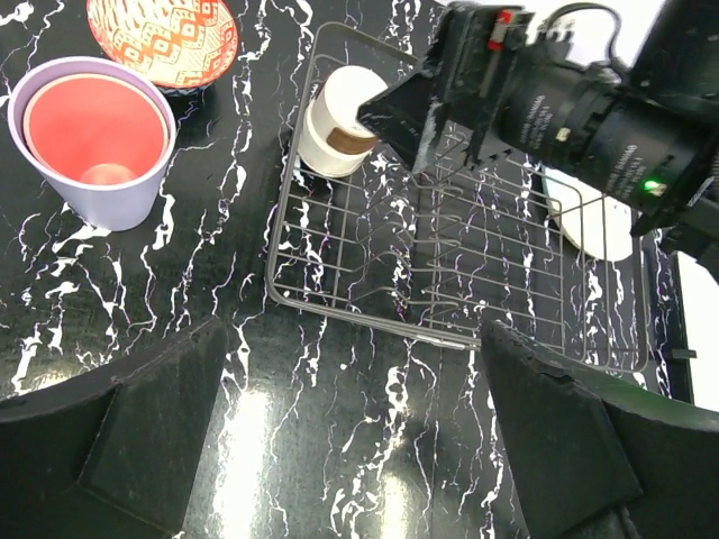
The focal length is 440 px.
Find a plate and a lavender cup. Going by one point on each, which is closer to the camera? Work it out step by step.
Plate: pixel (565, 191), depth ≈ 61.1 cm
Lavender cup: pixel (116, 208), depth ≈ 29.8 cm
Compare the depths: 29.8 < 61.1
Answer: lavender cup
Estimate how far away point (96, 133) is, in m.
0.32
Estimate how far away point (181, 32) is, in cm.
41.6
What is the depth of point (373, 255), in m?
0.47
